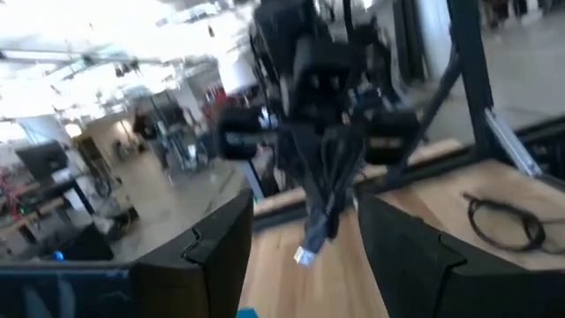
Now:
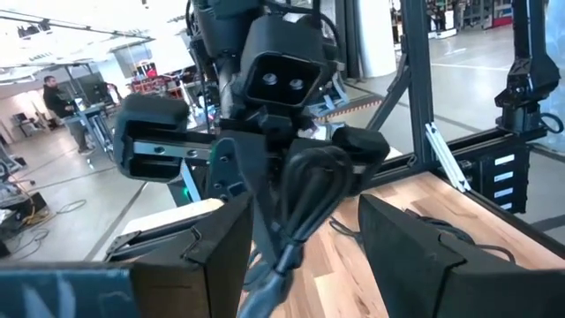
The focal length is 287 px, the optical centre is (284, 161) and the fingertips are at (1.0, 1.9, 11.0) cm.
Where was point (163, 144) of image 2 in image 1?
[245, 135]
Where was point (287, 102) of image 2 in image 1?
[328, 97]
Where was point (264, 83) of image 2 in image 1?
[310, 85]
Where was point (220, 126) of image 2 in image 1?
[281, 121]
